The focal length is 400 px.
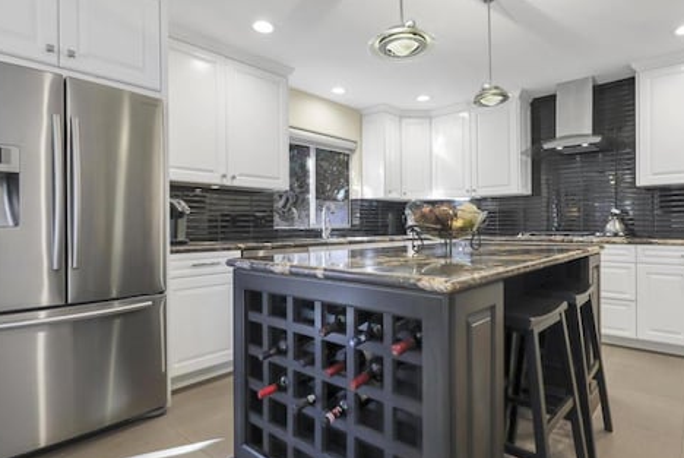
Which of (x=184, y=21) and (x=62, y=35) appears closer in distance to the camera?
(x=62, y=35)

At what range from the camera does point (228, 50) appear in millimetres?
3252

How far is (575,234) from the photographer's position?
12.8 ft

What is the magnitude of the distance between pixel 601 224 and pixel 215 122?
373cm

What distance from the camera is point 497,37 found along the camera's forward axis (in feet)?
9.64

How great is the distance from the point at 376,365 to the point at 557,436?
134 cm

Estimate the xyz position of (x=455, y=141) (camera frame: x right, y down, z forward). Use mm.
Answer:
(1356, -1036, 4673)

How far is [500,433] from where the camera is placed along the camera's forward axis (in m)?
1.20

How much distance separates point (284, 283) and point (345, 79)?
2955mm

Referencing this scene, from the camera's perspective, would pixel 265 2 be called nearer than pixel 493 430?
No

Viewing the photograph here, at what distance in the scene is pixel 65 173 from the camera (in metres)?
2.02

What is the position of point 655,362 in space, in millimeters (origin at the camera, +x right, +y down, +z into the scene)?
(2419, 1024, 2910)

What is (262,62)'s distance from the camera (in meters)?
3.47

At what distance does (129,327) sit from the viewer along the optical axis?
7.31ft

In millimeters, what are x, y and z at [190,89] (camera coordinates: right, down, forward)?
(-1084, -1012, 3057)

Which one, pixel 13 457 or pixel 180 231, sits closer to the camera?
pixel 13 457

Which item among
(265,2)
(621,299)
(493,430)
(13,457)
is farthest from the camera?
(621,299)

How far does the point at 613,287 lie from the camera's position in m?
3.30

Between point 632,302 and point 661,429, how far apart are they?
1.56 meters

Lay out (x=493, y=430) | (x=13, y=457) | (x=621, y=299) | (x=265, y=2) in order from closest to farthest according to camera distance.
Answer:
(x=493, y=430)
(x=13, y=457)
(x=265, y=2)
(x=621, y=299)

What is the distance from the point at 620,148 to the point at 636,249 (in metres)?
1.14

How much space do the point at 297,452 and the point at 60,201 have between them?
156cm

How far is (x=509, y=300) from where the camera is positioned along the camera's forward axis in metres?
1.62
